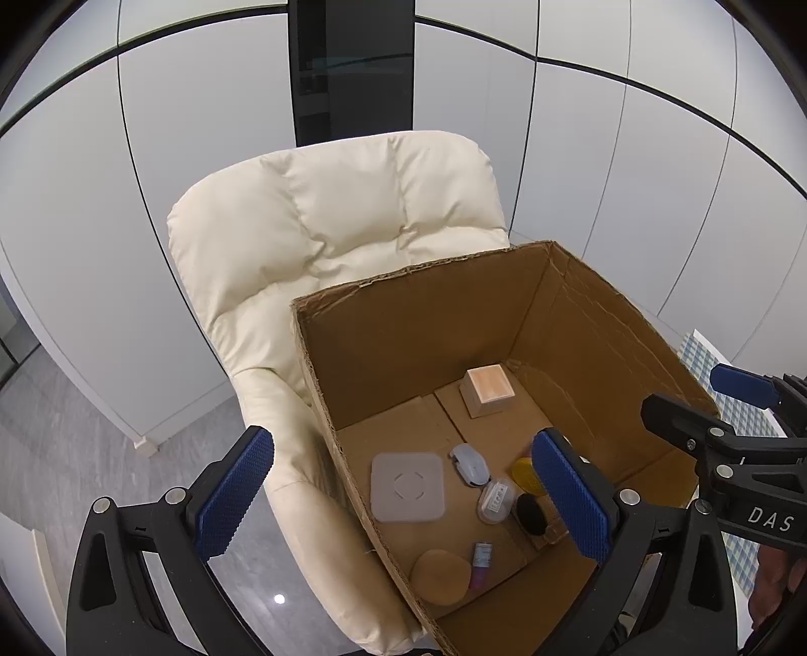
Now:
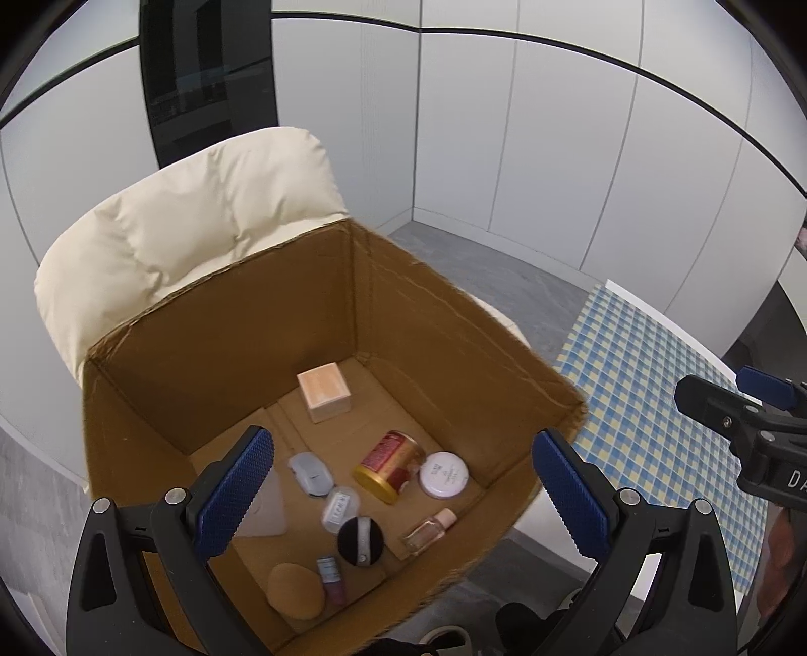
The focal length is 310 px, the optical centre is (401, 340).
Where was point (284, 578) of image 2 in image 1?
[433, 563]
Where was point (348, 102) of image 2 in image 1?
[473, 119]
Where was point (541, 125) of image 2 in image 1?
[642, 172]
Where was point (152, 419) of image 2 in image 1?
[324, 391]
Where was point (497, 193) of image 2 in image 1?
[593, 230]
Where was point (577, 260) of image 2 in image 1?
[656, 306]
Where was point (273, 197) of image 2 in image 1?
[448, 199]
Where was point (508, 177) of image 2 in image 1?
[606, 216]
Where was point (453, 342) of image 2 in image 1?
[625, 361]
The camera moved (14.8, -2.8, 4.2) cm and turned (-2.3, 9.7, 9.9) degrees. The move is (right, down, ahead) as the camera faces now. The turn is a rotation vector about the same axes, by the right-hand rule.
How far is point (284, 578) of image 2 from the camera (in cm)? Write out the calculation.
In image 1: (433, 563)
Lens distortion: too large to triangulate
Depth ≈ 23.3 cm
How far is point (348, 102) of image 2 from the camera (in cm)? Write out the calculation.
In image 1: (473, 119)
Lens distortion: too large to triangulate
Depth ≈ 83.1 cm
